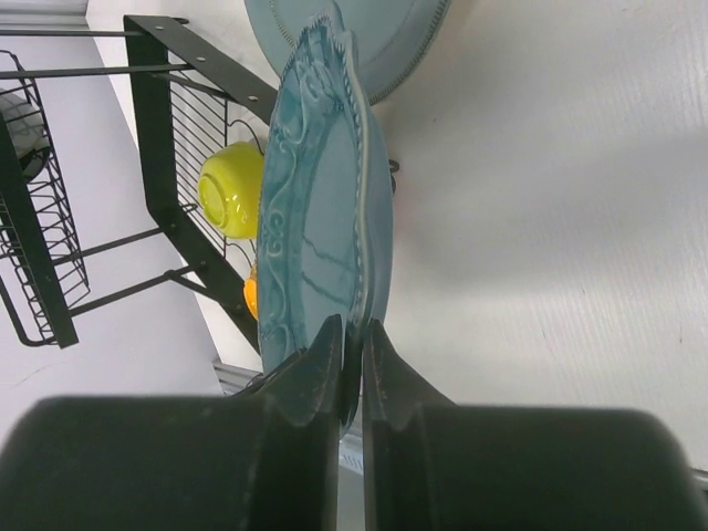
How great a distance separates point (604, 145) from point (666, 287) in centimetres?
8.7

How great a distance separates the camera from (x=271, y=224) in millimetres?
241

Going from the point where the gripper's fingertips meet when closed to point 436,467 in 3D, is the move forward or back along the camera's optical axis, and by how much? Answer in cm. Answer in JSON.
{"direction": "back", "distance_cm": 11.3}

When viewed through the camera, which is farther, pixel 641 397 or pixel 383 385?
pixel 641 397

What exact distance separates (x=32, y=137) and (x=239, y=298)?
283mm

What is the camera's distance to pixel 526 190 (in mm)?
283

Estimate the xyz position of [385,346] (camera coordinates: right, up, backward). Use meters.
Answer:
(0.007, -0.019, -0.107)

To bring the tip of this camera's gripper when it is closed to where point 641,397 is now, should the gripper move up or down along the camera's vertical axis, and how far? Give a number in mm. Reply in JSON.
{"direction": "down", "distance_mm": 64}

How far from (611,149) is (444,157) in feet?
0.373

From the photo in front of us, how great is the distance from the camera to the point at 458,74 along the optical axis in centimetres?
28.8

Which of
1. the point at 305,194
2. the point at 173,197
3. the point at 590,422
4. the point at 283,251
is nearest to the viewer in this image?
the point at 590,422

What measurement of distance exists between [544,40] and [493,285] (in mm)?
166

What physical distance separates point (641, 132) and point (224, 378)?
872 millimetres

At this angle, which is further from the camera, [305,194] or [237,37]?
[237,37]

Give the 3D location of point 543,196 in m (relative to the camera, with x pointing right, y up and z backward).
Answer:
(0.121, 0.048, -0.275)

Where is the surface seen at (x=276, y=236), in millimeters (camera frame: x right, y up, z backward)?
(-44, 20, -241)

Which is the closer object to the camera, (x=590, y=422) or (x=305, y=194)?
(x=590, y=422)

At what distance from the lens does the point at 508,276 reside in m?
0.316

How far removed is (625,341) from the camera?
26.9cm

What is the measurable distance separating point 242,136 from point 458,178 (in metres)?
0.274

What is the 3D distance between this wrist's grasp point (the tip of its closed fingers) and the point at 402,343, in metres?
0.295

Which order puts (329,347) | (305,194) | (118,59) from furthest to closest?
(118,59), (305,194), (329,347)

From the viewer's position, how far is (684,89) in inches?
8.10

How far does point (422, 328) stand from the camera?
1.328 feet

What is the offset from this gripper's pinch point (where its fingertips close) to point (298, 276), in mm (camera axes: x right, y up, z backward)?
(-30, 15, -85)

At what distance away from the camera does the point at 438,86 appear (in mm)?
302

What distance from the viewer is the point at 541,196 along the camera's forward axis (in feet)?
0.905
